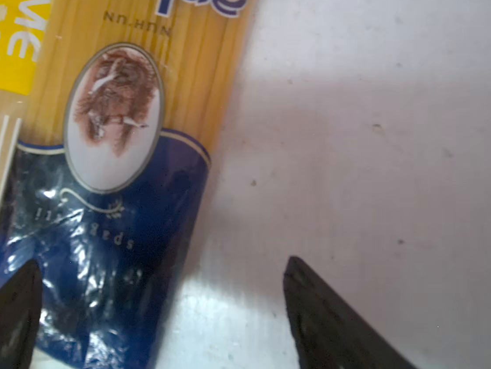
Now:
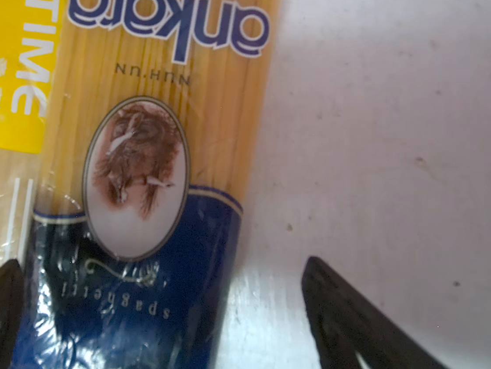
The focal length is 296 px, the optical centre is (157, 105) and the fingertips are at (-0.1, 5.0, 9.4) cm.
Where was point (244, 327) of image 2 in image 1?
[203, 272]
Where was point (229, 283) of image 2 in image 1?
[192, 226]
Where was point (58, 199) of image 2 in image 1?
[41, 131]
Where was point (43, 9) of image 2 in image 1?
out of view
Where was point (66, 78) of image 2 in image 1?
[59, 22]
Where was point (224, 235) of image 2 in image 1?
[191, 179]
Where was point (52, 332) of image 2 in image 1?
[24, 252]
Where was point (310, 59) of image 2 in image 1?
[285, 27]
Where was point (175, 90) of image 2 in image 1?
[157, 40]
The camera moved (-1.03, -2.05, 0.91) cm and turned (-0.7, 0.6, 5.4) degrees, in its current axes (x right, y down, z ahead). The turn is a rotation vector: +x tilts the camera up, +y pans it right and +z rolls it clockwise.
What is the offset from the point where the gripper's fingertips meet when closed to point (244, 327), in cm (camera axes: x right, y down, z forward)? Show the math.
In image 1: (203, 272)
Lens distortion: small
With the camera's turn undone = (203, 272) rotated by (0.7, -0.6, -5.4) degrees = (215, 262)
Parallax in y = 262 - 327 = -65 px
Pixels from centre = 262 - 105 = 157 px
Depth = (focal length * move down - pixels from centre * move ahead) / parallax = (296 * (-2.05) - 157 * 0.91) / (-65) = (-606.8 - 142.87) / (-65) = -749.67 / (-65) = 11.5 cm
Right of the camera: about 3.4 cm
Down from the camera: about 8.1 cm
From the fingertips = (right, down, depth) - fingertips = (3.4, 8.1, 11.5) - (-0.1, 5.0, 9.4) = (3.5, 3.1, 2.1) cm
Would the fingertips close on that exact spot? no
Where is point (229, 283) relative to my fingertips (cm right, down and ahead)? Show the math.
In image 1: (192, 226)
Lens distortion: small
With the camera's turn undone = (192, 226) rotated by (0.7, -0.6, -5.4) degrees = (200, 218)
Parallax in y = 218 - 283 = -65 px
Pixels from centre = 218 - 105 = 113 px
Depth = (focal length * move down - pixels from centre * move ahead) / parallax = (296 * (-2.05) - 113 * 0.91) / (-65) = (-606.8 - 102.83) / (-65) = -709.63 / (-65) = 10.9 cm
Right of the camera: about 2.7 cm
Down from the camera: about 6.2 cm
From the fingertips = (right, down, depth) - fingertips = (2.7, 6.2, 10.9) - (-0.1, 5.0, 9.4) = (2.8, 1.2, 1.5) cm
Would the fingertips close on that exact spot? maybe
